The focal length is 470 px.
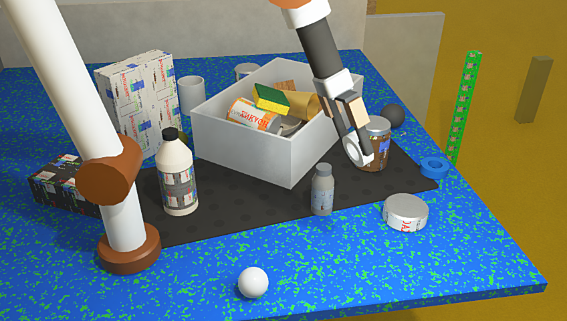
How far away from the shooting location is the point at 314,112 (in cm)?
119.2

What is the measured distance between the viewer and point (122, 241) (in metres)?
0.788

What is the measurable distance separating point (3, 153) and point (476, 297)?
3.556 ft

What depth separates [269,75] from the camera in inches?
51.14

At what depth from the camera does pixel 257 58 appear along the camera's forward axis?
5.407 feet

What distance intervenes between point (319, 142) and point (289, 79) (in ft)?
1.052

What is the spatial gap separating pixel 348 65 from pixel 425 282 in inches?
37.61

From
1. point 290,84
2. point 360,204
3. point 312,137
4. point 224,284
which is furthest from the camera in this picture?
point 290,84

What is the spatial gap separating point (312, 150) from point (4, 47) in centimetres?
114.6

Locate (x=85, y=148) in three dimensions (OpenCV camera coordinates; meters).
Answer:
(-0.288, -0.018, 0.688)

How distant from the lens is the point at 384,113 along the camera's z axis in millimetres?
1204

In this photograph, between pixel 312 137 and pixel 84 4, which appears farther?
pixel 84 4

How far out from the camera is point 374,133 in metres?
1.003

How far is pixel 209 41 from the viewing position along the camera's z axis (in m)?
1.628

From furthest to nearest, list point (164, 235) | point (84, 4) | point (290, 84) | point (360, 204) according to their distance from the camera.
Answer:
point (84, 4) > point (290, 84) > point (360, 204) > point (164, 235)

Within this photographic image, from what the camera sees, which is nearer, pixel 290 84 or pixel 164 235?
pixel 164 235

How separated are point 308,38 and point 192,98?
690 millimetres

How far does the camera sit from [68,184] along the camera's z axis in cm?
92.0

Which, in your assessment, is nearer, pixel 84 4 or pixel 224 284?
pixel 224 284

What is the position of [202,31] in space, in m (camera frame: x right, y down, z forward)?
(-0.277, -0.441, 1.606)

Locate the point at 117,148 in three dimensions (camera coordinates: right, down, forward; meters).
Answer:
(-0.252, -0.019, 0.714)

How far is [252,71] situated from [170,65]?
0.875ft

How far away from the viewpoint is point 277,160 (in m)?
0.985
